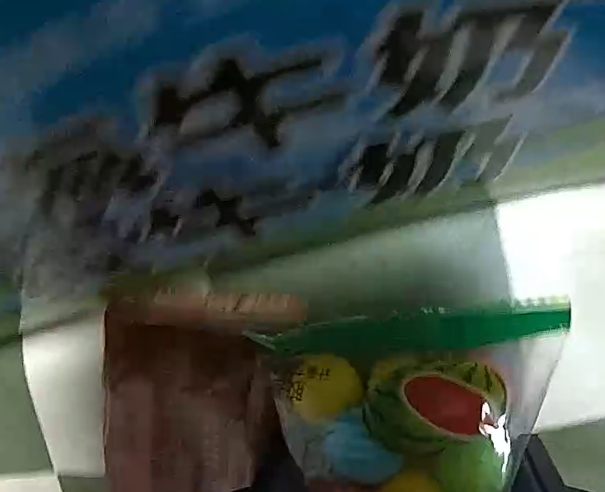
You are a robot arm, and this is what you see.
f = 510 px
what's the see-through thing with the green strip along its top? It's a plastic bag that looks like a candy or snack packet.
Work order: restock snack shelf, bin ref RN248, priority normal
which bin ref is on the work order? RN248
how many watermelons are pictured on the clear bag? There is one watermelon with a red opening on it.
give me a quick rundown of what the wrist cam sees A blue and green package with large dark Chinese characters fills the top of the view, blurred. Below it are a brownish-red pack on the left and a clear bag with a green top strip and colourful round shapes on the right. The surface behind has pale and greenish-grey patches.
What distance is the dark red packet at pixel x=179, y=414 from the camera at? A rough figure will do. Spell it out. twelve centimetres
